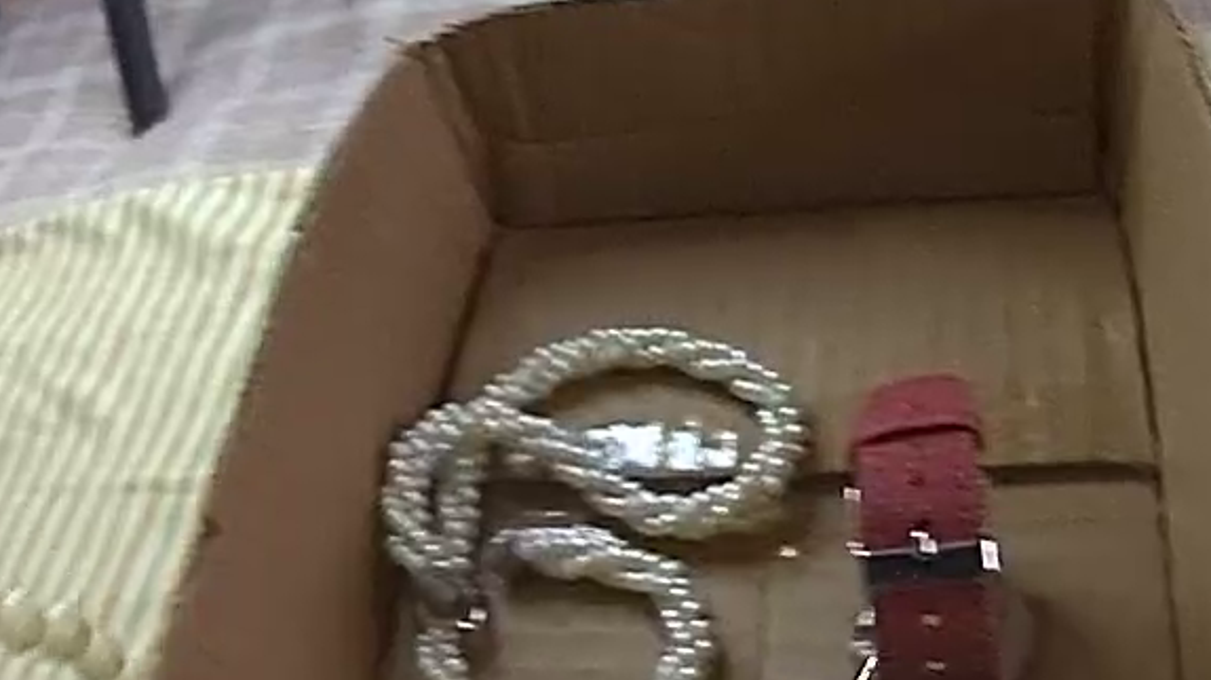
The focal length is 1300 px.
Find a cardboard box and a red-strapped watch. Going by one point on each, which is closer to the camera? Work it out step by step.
Cardboard box: at (861, 178), depth ~ 30.0 cm
Red-strapped watch: at (944, 626), depth ~ 18.5 cm
Compare the depths: 18.5 < 30.0
Closer: red-strapped watch
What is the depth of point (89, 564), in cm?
28.0
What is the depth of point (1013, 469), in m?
0.254
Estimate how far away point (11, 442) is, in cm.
31.0
